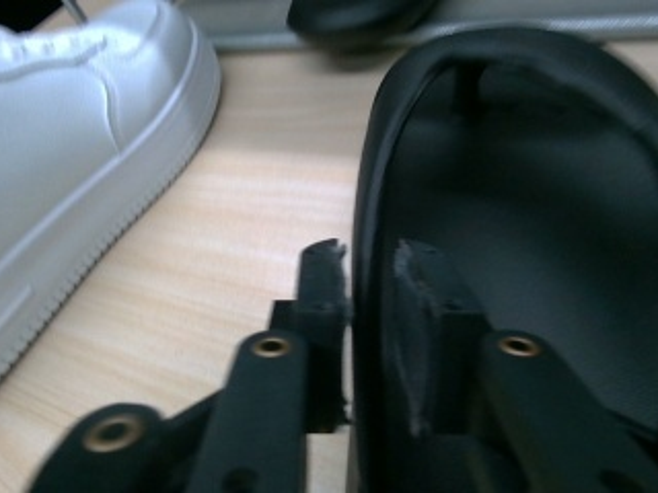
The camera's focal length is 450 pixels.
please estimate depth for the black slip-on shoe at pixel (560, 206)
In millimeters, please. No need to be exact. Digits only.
161
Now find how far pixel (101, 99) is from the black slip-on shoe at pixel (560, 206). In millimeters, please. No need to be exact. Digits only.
207
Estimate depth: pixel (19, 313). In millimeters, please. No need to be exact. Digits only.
190
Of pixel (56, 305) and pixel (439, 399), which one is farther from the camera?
pixel (56, 305)
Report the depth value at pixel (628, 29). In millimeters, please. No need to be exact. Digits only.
211
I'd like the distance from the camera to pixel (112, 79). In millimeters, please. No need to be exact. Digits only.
220
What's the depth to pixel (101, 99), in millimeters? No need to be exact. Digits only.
213
